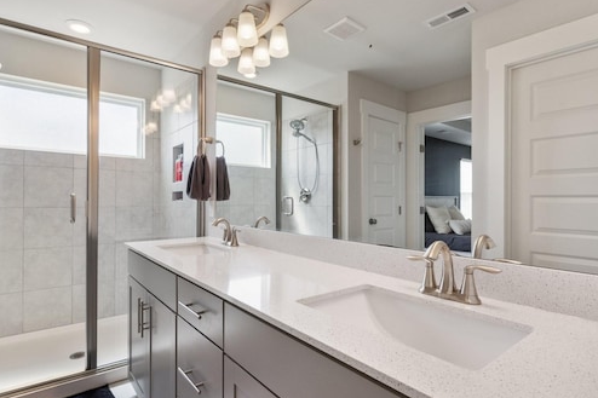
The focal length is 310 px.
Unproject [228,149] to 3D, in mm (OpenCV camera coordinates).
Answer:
(-487, -334, 2095)

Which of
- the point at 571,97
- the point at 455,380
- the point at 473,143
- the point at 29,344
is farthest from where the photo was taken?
the point at 29,344

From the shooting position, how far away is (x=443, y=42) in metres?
1.04

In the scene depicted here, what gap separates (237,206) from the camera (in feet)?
6.58

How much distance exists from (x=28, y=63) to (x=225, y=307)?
8.70 ft

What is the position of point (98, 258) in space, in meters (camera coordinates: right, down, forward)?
(-1.42, 0.42, 2.09)

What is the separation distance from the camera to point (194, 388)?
1.01 metres

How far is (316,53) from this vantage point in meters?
1.48

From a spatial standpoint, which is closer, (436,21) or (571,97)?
(571,97)

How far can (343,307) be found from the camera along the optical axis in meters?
0.96

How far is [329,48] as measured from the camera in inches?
55.9

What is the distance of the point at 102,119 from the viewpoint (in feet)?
7.90

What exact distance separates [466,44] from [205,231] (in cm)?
191

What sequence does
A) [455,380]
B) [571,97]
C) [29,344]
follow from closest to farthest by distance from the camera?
1. [455,380]
2. [571,97]
3. [29,344]

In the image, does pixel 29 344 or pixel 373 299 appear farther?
pixel 29 344

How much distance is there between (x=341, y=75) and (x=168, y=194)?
188 cm

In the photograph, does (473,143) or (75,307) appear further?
(75,307)

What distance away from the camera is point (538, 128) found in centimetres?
85

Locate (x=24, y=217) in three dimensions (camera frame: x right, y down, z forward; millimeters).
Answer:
(-2144, 143, 2260)

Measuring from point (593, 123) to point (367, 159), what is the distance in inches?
25.2

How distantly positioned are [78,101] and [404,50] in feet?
8.05

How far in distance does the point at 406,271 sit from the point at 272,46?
1.30 meters

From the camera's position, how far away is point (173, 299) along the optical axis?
3.88 feet
